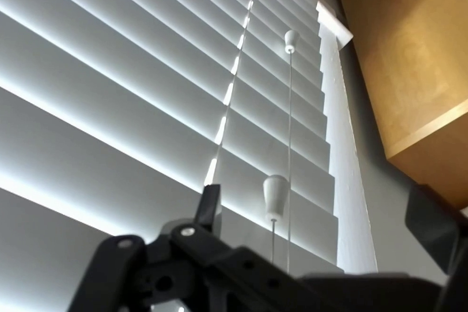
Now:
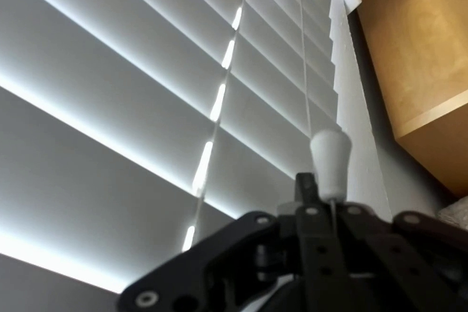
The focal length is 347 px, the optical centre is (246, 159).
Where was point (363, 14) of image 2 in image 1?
[358, 46]
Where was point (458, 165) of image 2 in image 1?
[449, 180]
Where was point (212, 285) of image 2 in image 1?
on the gripper
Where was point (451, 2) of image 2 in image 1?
[432, 34]
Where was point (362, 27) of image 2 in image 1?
[357, 56]
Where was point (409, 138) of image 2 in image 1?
[399, 157]
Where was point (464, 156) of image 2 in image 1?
[453, 171]
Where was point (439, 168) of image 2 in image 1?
[432, 183]
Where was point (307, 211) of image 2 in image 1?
on the gripper
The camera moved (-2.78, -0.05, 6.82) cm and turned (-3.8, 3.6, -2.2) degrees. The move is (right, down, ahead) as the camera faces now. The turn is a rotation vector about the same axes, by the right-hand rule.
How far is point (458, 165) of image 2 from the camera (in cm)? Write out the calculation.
Same point in image 1: (449, 180)
Lens distortion: small
With the camera's turn undone = (449, 180) rotated by (3.8, -3.6, 2.2) degrees = (420, 164)
Disparity in x = 420 - 458 = -38 px
Pixels from centre = 420 - 246 = 174 px
Depth = (focal length * move right - pixels from centre * move ahead) / disparity = (347 * (-2.78) - 174 * 6.82) / (-38) = (-964.66 - 1186.68) / (-38) = -2151.34 / (-38) = 56.6 cm
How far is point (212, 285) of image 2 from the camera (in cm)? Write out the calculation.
Same point in image 1: it moves with the camera, so can't triangulate
Estimated depth ~ 9.5 cm
